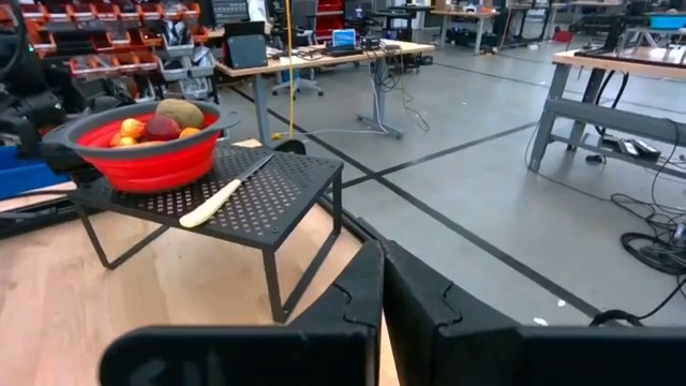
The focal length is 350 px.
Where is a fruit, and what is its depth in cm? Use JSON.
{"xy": [161, 121], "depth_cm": 47.9}
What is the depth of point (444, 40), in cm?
653.1
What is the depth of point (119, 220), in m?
0.65
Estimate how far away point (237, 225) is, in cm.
40.0
